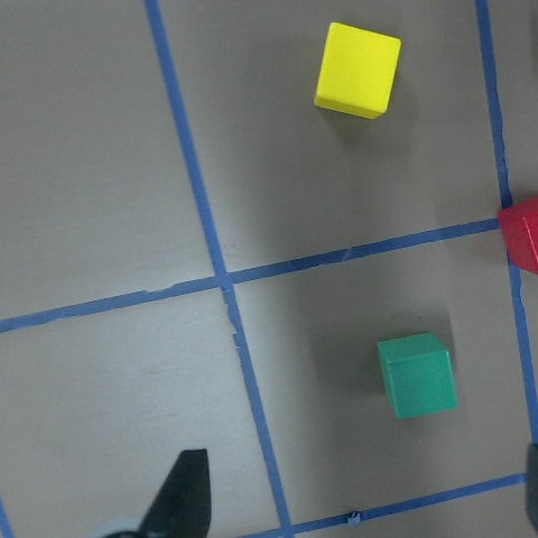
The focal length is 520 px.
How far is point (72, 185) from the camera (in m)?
0.400
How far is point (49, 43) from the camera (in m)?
0.375
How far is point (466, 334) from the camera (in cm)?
45.4
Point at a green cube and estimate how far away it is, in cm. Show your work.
Position in the image: (416, 367)
Edge pixels: (410, 337), (425, 413)
Size in the image = √((425 − 410)² + (413 − 337)²) = 77 px
Real size ≈ 6.2 cm
Distance from the camera = focal length × real size ÷ size in the image = 520 × 6.2 ÷ 77 = 41.9 cm
